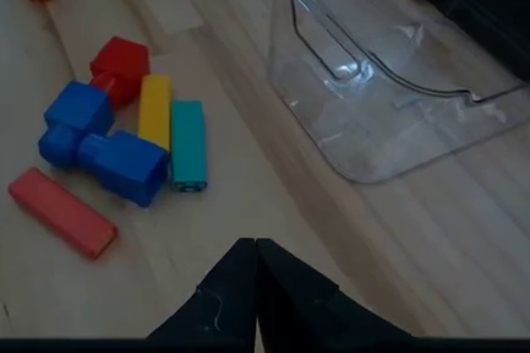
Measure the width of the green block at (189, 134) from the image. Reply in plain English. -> Probably around 2.5 cm.
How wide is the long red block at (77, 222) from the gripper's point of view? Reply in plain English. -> That'd be about 2.4 cm.
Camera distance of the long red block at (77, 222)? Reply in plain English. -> Roughly 25.0 cm.
